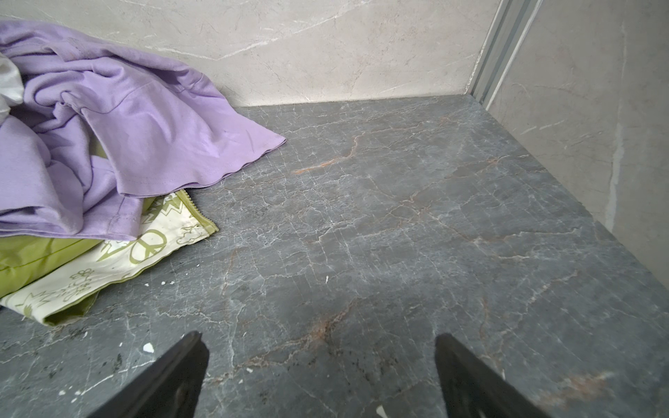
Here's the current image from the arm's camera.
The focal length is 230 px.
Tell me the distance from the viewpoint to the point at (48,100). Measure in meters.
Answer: 0.222 metres
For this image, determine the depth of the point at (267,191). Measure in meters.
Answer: 0.263 metres
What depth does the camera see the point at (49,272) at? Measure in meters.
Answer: 0.188 metres
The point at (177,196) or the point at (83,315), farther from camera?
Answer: the point at (177,196)
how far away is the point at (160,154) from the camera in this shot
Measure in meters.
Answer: 0.257 metres
